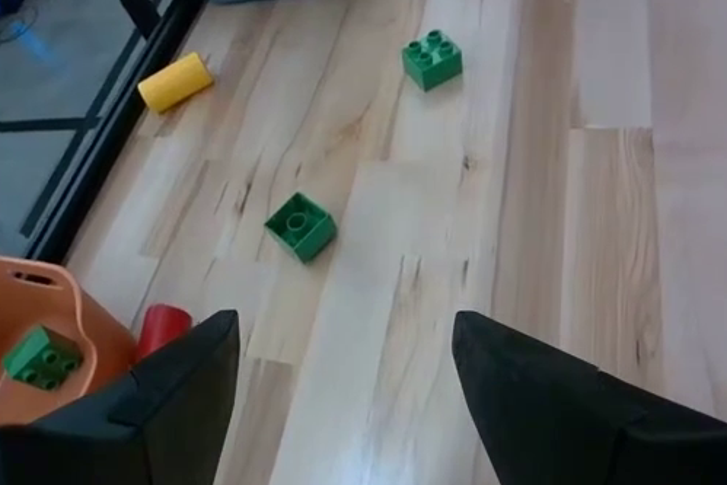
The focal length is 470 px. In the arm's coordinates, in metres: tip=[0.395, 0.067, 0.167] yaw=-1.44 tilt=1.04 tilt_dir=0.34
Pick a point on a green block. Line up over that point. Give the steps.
Green block: at (40, 361)
Going straight down, the gripper lands at: (435, 476)
Offset right in the picture ≈ -0.229 m
Offset up in the picture ≈ 0.074 m
Picture right, in the arm's axes = (cos(yaw), sin(yaw)) = (cos(-1.44), sin(-1.44)) = (0.130, -0.991)
Picture up, in the arm's axes = (-sin(yaw), cos(yaw)) = (0.991, 0.130)
Move = offset right * picture right + offset up * picture up = -0.229 * (0.130, -0.991) + 0.074 * (0.991, 0.130) = (0.044, 0.237) m
Goal = tip + move = (0.395, 0.067) + (0.044, 0.237) = (0.439, 0.304) m
Distance to move = sqrt(0.044^2 + 0.237^2) = 0.241 m
Lined up before the move (within 0.02 m)? 0.241 >= 0.02, so no
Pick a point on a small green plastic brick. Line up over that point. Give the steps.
Small green plastic brick: at (431, 56)
Going straight down, the gripper lands at: (435, 476)
Offset right in the picture ≈ 0.045 m
Offset up in the picture ≈ 0.267 m
Picture right, in the arm's axes = (cos(yaw), sin(yaw)) = (cos(-1.44), sin(-1.44)) = (0.130, -0.991)
Picture up, in the arm's axes = (-sin(yaw), cos(yaw)) = (0.991, 0.130)
Move = offset right * picture right + offset up * picture up = 0.045 * (0.130, -0.991) + 0.267 * (0.991, 0.130) = (0.270, -0.010) m
Goal = tip + move = (0.395, 0.067) + (0.270, -0.010) = (0.665, 0.057) m
Distance to move = sqrt(0.270^2 + (-0.010)^2) = 0.270 m
Lined up before the move (within 0.02 m)? 0.270 >= 0.02, so no
